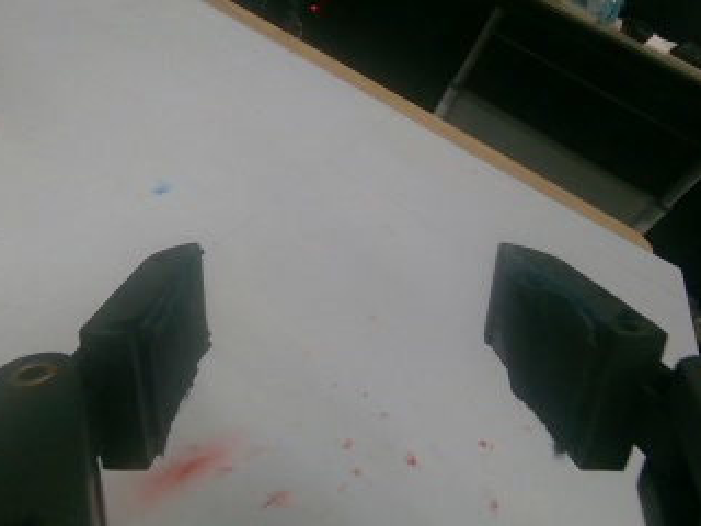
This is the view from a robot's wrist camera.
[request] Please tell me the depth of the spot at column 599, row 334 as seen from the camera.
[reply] approx. 72 millimeters
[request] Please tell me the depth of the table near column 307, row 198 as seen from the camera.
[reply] approx. 295 millimeters
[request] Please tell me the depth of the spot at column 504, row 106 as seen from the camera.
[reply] approx. 1612 millimeters
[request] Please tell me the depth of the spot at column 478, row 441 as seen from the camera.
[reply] approx. 213 millimeters
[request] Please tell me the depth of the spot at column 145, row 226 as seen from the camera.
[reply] approx. 224 millimeters
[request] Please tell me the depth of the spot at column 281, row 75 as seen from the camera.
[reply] approx. 416 millimeters
